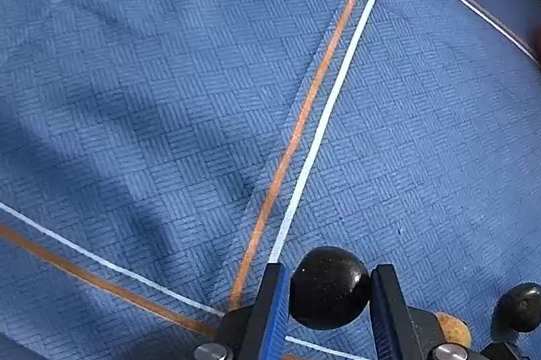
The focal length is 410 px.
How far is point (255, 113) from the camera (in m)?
0.169
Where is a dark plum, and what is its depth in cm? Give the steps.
Pixel: (329, 286)
Edges: (326, 330), (333, 246)
Size in pixels = √((333 - 326)² + (330 - 246)²) = 84 px
True size ≈ 2.7 cm
Distance = focal length × true size / size in pixels = 410 × 2.7 / 84 = 13.2 cm
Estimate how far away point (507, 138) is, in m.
0.235
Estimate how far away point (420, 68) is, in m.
0.216
